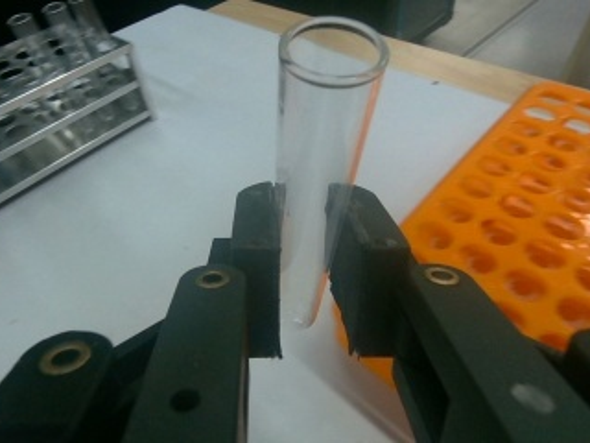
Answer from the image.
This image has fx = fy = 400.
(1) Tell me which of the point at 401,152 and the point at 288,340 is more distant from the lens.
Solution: the point at 401,152
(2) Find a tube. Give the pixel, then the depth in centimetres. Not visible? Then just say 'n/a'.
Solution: 327,155, 7.1cm
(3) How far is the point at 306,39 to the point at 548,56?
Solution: ~212.8cm
